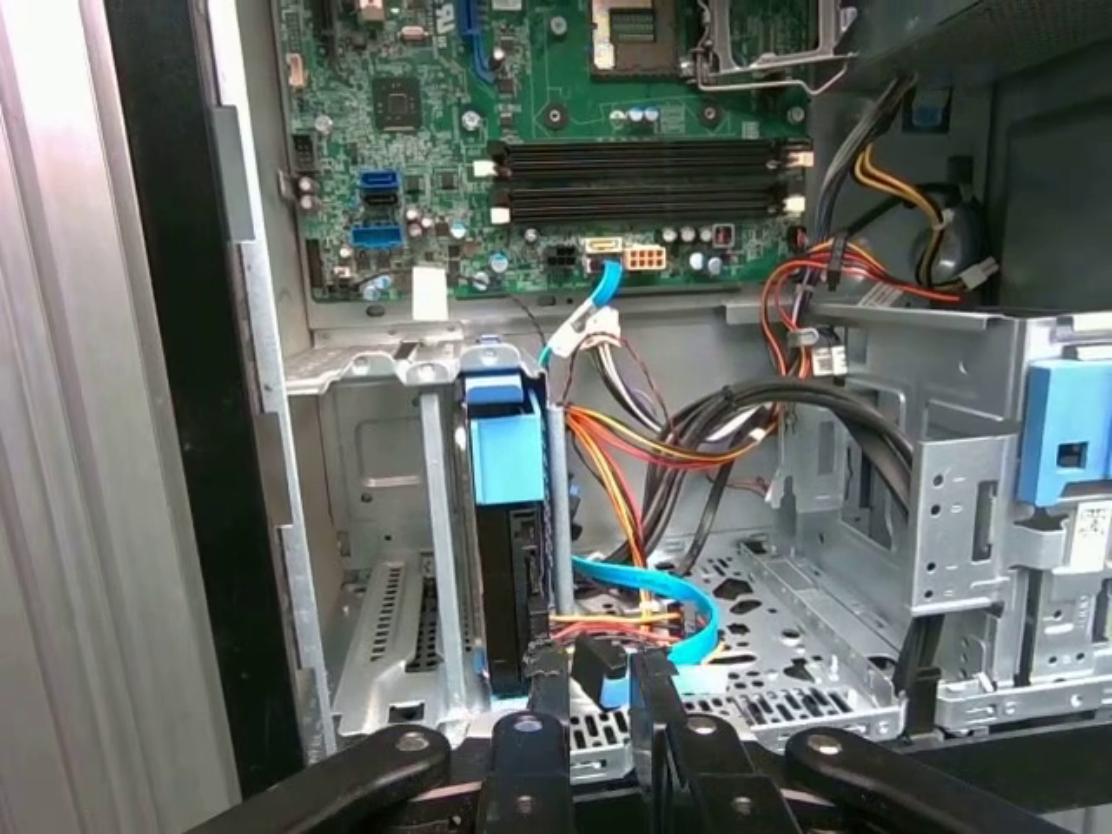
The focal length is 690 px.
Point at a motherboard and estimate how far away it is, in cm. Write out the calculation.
Location: (508, 146)
Edge pixels: (291, 152), (807, 152)
Span in the image = 807 - 291 = 516 px
Actual span ≈ 23.9 cm
Distance = focal length × actual span / span in the image = 690 × 23.9 / 516 = 32.0 cm
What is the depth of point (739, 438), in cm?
32.9
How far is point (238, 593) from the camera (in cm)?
18.7
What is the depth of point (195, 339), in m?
0.172
